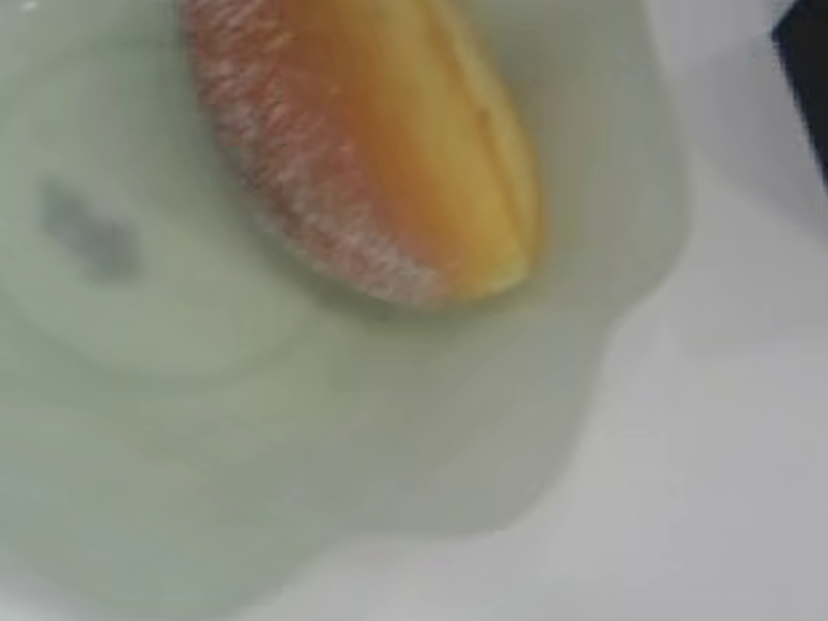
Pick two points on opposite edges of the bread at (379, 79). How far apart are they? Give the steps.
Actual size ≈ 5.6 cm
Opposite edges: (227, 151), (475, 34)
Size in pixels = sqrt((475 - 227)^2 + (151 - 34)^2) = 274 px
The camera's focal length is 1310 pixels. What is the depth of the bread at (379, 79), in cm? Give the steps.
Depth = focal length * actual size / size in pixels = 1310 * 5.6 / 274 = 26.8 cm
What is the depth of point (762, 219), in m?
0.341
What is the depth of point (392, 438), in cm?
31.1
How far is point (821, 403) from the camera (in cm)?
33.0
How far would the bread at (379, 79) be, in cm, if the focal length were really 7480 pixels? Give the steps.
Depth = focal length * actual size / size in pixels = 7480 * 5.6 / 274 = 152.9 cm
